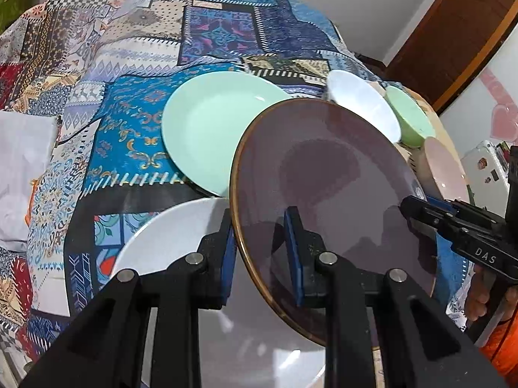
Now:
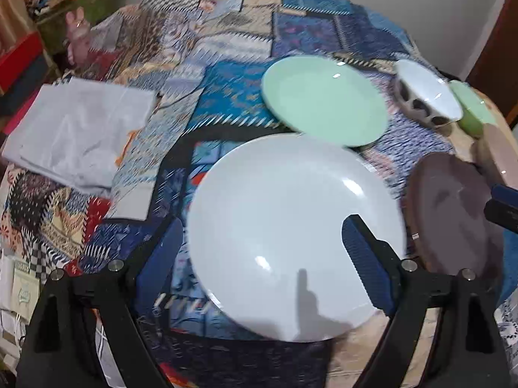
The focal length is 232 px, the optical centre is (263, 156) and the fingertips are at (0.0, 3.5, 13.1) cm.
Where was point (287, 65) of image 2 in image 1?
[193, 90]
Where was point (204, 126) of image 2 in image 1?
[100, 189]
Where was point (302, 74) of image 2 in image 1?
[211, 101]
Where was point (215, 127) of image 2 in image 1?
[113, 191]
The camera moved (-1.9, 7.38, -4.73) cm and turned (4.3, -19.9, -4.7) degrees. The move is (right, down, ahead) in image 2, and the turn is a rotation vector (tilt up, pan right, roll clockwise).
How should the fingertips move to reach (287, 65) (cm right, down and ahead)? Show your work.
Same point in image 1: (193, 90)
Lens distortion: small
Without the rotation = (193, 90) rotated by (-4.3, 19.9, 4.7) degrees = (281, 109)
Parallax in y = 109 - 65 = 44 px
Pixels from centre = 109 - 156 = -47 px
Depth = (focal length × move down - pixels from centre × move ahead) / parallax = (232 × 7.38 - (-47) × (-4.73)) / 44 = (1712.16 - 222.31) / 44 = 1489.85 / 44 = 33.9 cm
Right of the camera ≈ 3.8 cm
Down from the camera ≈ -14.1 cm
From the fingertips = (right, down, depth) - fingertips = (3.8, -14.1, 33.9) - (0.0, 3.5, 13.1) = (3.8, -17.6, 20.8) cm
Between the fingers? no
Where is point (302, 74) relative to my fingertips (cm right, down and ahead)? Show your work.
Same point in image 1: (211, 101)
Lens distortion: small
Without the rotation = (211, 101) rotated by (-4.3, 19.9, 4.7) degrees = (297, 119)
Parallax in y = 119 - 74 = 45 px
Pixels from centre = 119 - 156 = -37 px
Depth = (focal length × move down - pixels from centre × move ahead) / parallax = (232 × 7.38 - (-37) × (-4.73)) / 45 = (1712.16 - 175.01) / 45 = 1537.15 / 45 = 34.2 cm
Right of the camera ≈ 6.1 cm
Down from the camera ≈ -12.7 cm
From the fingertips = (right, down, depth) - fingertips = (6.1, -12.7, 34.2) - (0.0, 3.5, 13.1) = (6.1, -16.2, 21.1) cm
Between the fingers? no
